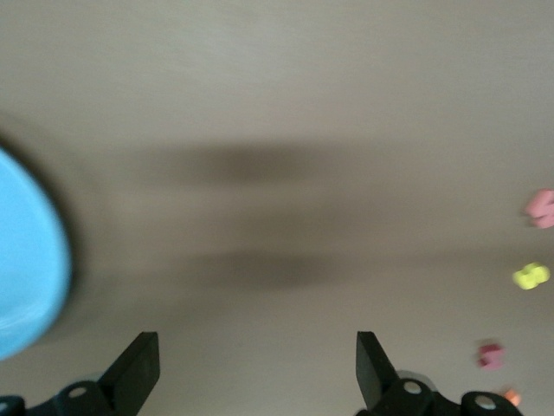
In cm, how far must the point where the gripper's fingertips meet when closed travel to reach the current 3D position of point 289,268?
12.2

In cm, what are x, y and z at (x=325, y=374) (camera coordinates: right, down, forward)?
(4.5, 15.8, 32.4)

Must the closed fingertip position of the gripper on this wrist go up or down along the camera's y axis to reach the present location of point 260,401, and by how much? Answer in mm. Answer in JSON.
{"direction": "down", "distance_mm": 123}

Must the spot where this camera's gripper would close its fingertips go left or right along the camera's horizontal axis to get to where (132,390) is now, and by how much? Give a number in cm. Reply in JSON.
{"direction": "left", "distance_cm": 4.4}

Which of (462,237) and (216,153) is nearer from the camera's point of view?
(216,153)

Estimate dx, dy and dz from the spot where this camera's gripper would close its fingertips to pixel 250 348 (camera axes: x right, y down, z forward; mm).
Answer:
(-16, 63, 141)

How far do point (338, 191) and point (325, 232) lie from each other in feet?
0.116

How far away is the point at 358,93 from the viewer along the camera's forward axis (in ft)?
0.804

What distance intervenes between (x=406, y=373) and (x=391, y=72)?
283 mm

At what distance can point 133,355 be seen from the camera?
12.6 cm

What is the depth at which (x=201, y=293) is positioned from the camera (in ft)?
0.925

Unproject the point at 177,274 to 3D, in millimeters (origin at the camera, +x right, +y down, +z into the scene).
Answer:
(-83, 51, 274)

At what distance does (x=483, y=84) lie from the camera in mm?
253

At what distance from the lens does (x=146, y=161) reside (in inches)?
9.60

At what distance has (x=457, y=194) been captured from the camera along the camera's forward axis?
0.279 metres

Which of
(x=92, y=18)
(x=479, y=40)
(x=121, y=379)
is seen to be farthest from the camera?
(x=479, y=40)

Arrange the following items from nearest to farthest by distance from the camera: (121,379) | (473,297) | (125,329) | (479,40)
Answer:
1. (121,379)
2. (479,40)
3. (125,329)
4. (473,297)

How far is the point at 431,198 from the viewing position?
0.278 m

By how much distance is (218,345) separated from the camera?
30.0cm

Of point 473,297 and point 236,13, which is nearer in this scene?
point 236,13

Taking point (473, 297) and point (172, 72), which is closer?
point (172, 72)

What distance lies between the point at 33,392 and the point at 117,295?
12.4 centimetres

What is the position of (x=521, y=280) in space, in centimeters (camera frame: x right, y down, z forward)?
(22.4, 6.3, 30.8)

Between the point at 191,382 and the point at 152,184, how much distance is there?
18.9cm

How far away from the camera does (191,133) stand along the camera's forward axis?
241 mm

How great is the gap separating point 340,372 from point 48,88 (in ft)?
1.103

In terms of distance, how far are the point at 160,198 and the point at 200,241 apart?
0.150ft
